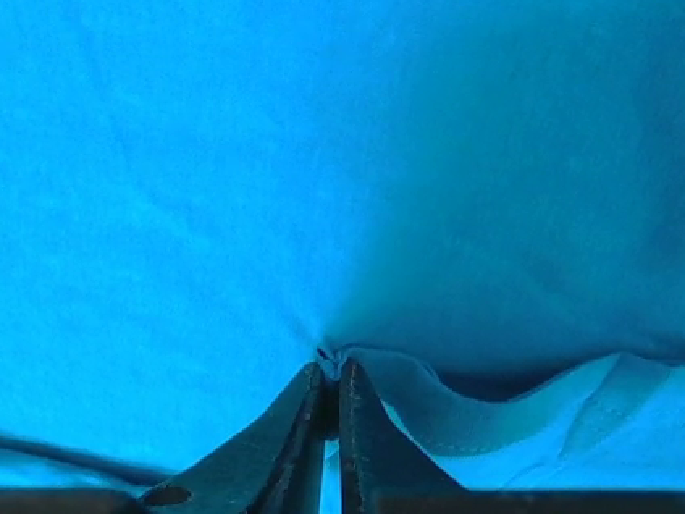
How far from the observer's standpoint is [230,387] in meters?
0.155

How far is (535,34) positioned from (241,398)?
10.5 cm

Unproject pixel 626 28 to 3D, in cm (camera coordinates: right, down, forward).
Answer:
(4.5, -3.6, 10.2)

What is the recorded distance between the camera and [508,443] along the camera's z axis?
0.152m

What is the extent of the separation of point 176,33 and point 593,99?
0.233 ft

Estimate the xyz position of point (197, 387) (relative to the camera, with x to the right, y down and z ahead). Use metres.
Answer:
(-0.036, 0.032, 0.156)

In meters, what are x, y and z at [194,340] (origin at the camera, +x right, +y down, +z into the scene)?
(-0.034, 0.019, 0.147)

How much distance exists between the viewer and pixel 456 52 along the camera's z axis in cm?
10.6

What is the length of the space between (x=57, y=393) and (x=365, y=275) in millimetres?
90

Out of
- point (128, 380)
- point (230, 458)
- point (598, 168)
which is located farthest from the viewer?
point (128, 380)

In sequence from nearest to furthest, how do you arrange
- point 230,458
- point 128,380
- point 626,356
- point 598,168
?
1. point 230,458
2. point 598,168
3. point 626,356
4. point 128,380

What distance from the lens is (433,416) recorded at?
14.7cm

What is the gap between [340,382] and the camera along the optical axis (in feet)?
0.473

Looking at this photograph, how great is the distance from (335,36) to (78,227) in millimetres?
67

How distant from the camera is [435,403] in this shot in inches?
5.67

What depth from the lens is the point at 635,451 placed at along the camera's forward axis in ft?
0.493

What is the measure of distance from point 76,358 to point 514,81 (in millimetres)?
118

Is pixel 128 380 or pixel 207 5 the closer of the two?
pixel 207 5

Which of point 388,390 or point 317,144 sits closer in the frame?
point 317,144

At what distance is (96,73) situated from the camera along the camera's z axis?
114mm

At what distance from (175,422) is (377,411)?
2.96 inches

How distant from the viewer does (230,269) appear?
0.444 ft

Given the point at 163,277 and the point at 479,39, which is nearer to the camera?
the point at 479,39
